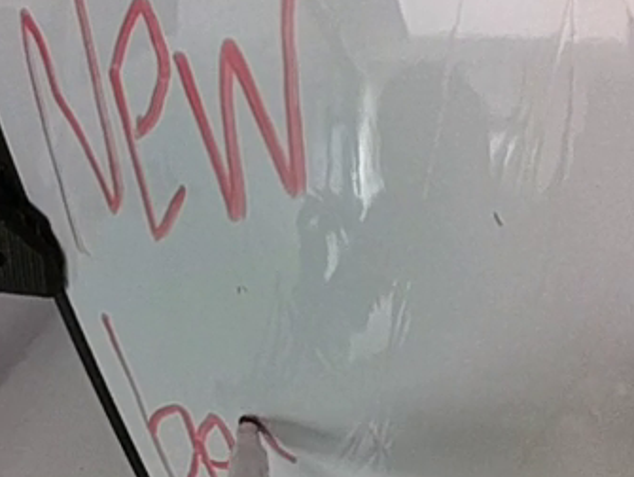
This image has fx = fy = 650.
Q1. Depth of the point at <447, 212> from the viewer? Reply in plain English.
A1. Looking through the camera, the point at <447, 212> is about 9.8 centimetres away.

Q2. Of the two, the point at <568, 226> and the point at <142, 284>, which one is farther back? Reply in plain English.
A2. Of the point at <568, 226> and the point at <142, 284>, the one with the larger depth is the point at <142, 284>.

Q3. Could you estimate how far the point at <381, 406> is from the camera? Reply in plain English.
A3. The depth of the point at <381, 406> is 12.0 centimetres.

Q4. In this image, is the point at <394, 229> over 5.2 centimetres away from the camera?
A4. yep

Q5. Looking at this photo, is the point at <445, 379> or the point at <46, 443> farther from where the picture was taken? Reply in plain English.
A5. When the point at <445, 379> and the point at <46, 443> are compared by camera distance, the farther is the point at <46, 443>.

